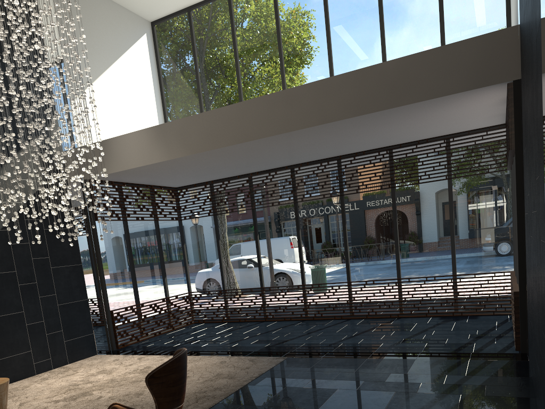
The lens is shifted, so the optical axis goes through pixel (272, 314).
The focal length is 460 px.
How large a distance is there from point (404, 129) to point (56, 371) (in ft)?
19.5

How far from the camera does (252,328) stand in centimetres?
836

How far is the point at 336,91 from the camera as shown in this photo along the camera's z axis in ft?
17.5

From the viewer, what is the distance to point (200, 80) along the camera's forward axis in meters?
8.66

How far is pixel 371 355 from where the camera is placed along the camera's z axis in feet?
18.3

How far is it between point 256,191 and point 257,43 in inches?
99.2

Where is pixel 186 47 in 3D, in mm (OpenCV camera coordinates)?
(-1622, -5038, 8659)

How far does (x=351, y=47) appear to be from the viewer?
7.37 metres

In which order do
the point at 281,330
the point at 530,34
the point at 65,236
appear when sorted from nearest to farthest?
the point at 530,34
the point at 65,236
the point at 281,330

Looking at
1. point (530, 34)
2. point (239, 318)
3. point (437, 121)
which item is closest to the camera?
point (530, 34)

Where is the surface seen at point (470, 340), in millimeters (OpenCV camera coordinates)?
(2485, 323, 5768)

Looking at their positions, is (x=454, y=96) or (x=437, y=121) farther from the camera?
(x=437, y=121)

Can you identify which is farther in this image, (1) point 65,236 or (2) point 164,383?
(1) point 65,236

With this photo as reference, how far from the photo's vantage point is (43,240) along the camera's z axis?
6652mm

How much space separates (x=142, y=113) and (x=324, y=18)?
11.9ft

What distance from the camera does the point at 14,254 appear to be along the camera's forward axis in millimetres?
6247

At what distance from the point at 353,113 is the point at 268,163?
2618mm

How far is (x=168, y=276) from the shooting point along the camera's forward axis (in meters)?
9.11

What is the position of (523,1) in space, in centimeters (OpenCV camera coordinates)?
(197, -246, 360)

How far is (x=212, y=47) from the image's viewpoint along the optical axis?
8.43m

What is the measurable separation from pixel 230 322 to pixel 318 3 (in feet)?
18.9

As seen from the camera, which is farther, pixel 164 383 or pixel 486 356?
pixel 486 356

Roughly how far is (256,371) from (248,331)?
2.74 meters
